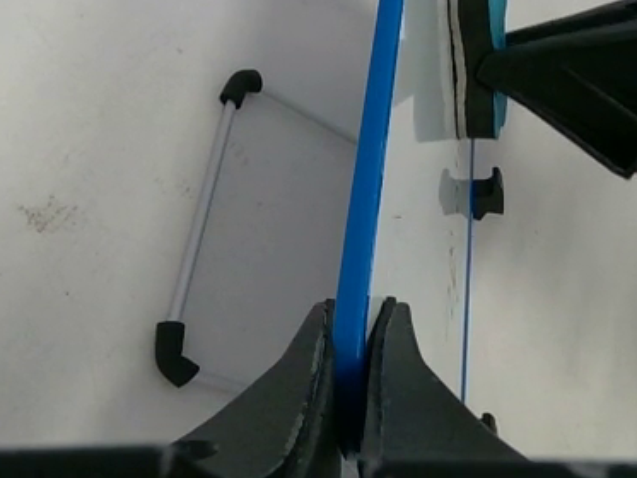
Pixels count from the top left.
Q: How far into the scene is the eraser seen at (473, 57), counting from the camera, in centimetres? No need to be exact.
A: The eraser seen at (473, 57) sits about 29cm away.
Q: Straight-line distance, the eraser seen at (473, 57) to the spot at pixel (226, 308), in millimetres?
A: Approximately 152mm.
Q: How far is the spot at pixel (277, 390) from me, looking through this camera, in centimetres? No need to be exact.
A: 10cm.
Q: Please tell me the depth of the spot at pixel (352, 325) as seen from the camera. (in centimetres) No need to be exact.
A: I'd say 11cm.
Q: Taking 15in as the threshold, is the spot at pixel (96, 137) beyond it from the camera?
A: no
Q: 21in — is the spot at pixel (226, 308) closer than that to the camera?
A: yes
